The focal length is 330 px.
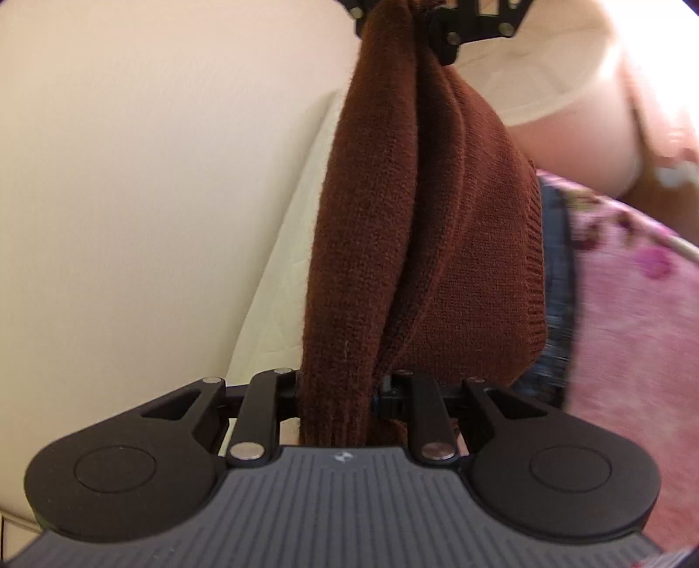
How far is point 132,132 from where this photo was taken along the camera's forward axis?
0.519m

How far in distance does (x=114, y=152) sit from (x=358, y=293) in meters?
0.700

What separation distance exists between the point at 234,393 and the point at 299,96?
0.708m

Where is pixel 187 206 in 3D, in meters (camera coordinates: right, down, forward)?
(-0.334, -0.158, 0.625)

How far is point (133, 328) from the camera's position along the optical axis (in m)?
0.653

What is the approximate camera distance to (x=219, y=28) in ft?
1.671

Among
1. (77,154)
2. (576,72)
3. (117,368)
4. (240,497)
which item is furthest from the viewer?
(117,368)

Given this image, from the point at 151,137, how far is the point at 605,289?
0.845 m

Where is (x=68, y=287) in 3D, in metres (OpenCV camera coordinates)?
(-0.641, 0.016, 0.556)

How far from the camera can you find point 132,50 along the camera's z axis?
0.440 m

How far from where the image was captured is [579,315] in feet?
1.192

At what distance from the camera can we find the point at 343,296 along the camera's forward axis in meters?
0.089

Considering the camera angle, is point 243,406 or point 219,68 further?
point 219,68

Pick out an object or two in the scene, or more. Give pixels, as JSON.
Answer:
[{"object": "brown knitted sweater", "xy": [393, 227]}]

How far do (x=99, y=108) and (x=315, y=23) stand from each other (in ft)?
1.705

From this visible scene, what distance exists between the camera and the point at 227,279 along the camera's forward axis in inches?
28.06

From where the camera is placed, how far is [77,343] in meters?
0.601

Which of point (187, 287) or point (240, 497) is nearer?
point (240, 497)
